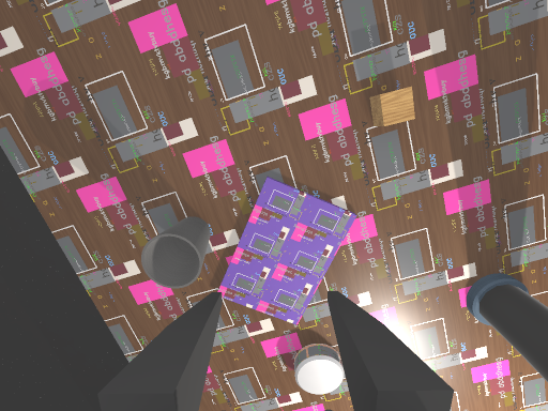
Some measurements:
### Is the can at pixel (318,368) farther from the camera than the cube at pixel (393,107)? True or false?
true

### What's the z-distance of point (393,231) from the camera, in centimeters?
around 43.8 cm

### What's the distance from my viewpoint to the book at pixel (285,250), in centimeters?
around 43.7 cm

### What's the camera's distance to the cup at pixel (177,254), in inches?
around 16.3 in

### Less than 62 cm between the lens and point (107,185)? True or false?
true

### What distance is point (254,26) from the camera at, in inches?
around 14.1 in

